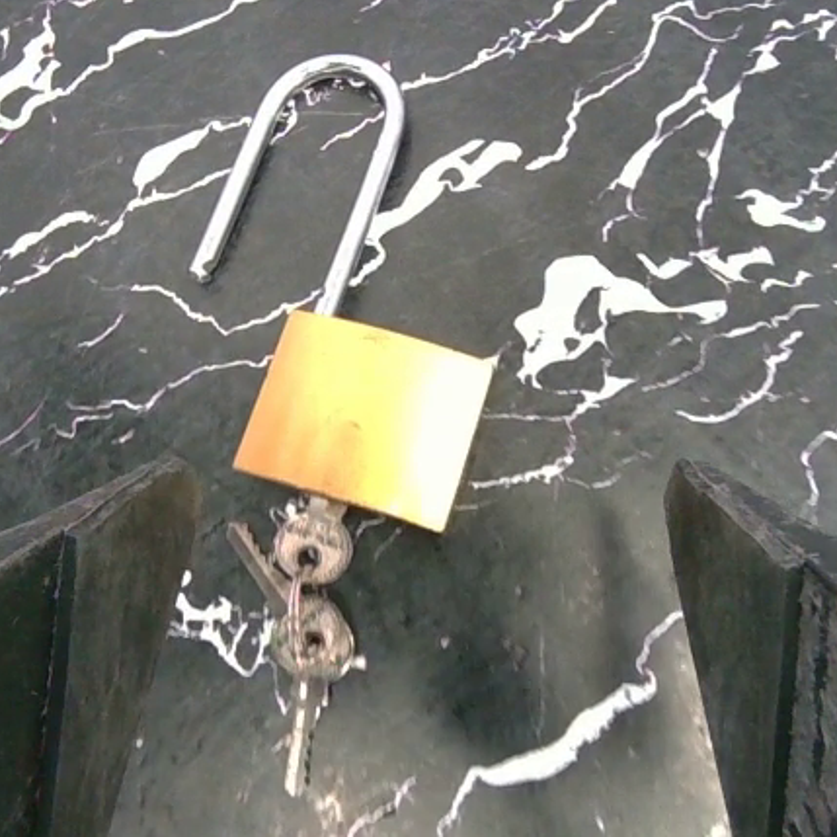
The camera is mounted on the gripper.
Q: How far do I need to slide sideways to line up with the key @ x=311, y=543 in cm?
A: 3.1 cm left.
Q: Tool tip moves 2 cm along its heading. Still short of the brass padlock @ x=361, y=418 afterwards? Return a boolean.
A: True
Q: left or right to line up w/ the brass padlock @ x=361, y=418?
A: Left.
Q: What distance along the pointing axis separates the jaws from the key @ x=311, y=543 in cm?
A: 2.2 cm.
